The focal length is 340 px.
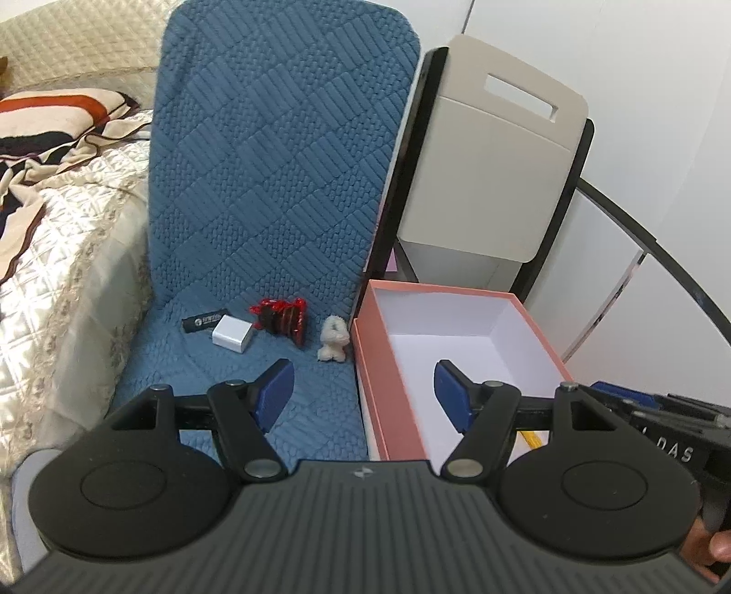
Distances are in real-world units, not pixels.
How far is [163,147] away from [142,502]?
0.478 metres

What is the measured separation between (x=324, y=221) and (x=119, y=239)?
1.066 feet

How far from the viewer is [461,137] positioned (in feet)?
1.487

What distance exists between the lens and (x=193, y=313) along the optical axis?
52.8cm

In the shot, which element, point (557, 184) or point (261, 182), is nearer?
point (261, 182)

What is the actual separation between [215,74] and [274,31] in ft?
0.312

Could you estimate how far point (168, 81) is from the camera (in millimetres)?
334

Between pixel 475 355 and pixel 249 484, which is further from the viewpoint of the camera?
pixel 475 355

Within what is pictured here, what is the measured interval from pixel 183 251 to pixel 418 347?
17.13 inches

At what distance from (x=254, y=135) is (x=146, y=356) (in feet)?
1.184

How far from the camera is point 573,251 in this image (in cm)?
59.5

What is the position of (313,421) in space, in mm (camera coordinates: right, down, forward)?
(-69, 182, 441)

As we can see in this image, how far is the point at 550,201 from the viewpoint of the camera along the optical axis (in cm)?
53.7

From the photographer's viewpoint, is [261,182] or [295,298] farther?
[295,298]

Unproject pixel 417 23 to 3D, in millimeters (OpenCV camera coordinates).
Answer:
(200, -980, 966)

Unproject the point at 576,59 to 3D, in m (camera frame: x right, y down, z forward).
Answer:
(0.503, -0.542, 0.548)

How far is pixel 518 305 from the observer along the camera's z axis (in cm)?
60.5

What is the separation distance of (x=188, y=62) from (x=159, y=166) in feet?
0.504

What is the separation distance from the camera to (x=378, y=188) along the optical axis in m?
0.473

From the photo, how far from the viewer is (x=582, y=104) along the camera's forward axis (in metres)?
0.437

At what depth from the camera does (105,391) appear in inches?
13.37
